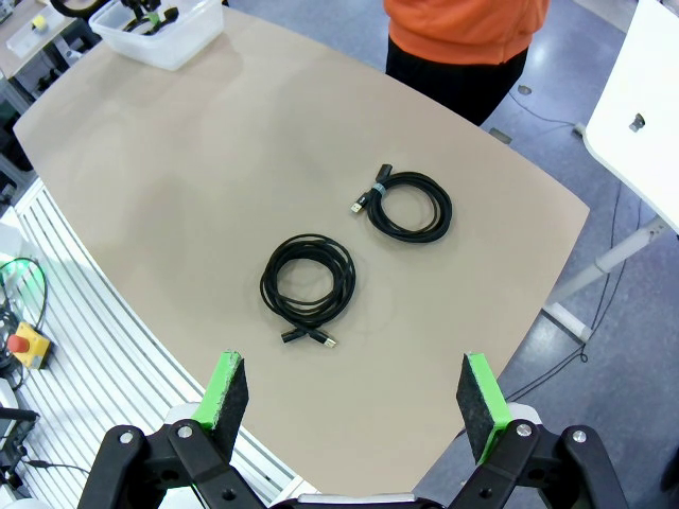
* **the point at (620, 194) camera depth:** 155.8 cm
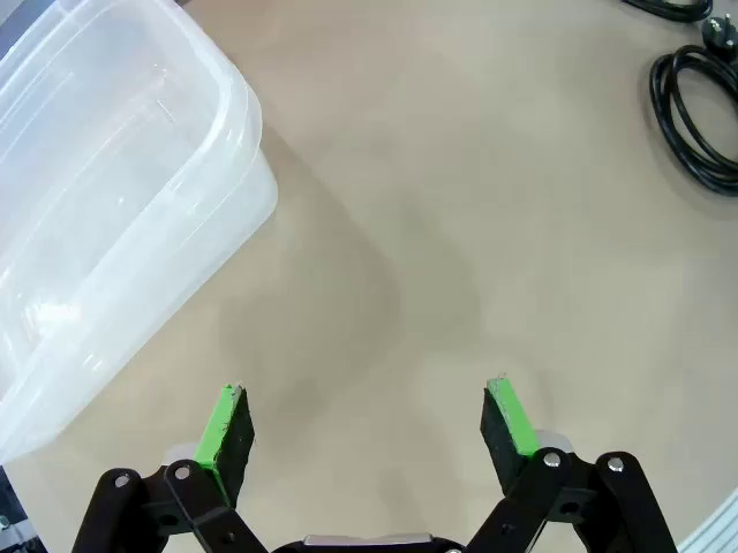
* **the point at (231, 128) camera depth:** 14.6 cm
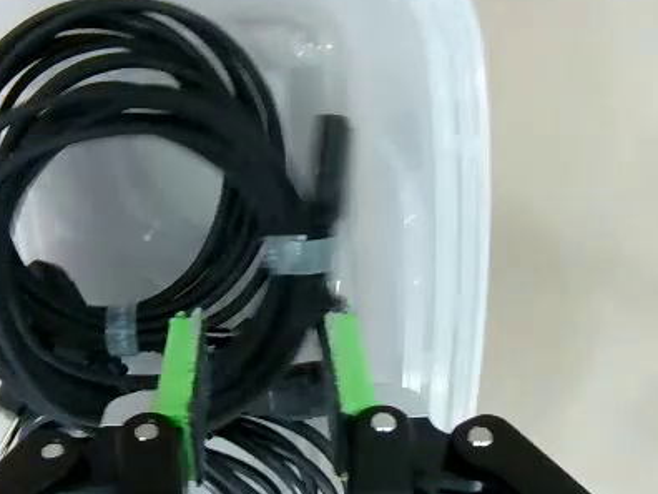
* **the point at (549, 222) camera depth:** 24.6 cm
